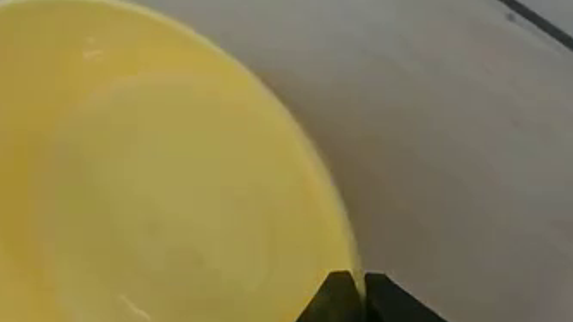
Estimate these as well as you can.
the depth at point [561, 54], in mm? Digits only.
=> 135
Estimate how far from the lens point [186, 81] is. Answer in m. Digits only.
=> 0.139
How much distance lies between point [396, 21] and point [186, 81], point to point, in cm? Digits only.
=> 5.4
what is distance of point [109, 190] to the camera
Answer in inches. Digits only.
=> 6.0
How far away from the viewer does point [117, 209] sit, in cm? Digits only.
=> 15.2
